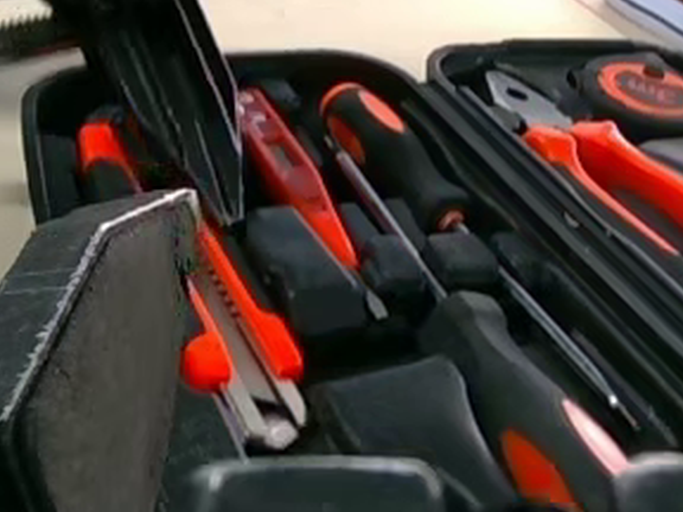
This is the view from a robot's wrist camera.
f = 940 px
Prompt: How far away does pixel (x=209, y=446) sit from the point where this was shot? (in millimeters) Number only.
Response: 206

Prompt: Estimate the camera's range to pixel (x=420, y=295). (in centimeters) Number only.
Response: 25.3

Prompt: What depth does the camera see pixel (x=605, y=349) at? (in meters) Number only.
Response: 0.246

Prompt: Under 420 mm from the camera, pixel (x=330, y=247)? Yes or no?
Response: Yes

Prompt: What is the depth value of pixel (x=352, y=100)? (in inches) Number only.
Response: 12.6

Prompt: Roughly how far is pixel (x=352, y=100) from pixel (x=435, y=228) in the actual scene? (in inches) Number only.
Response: 2.5

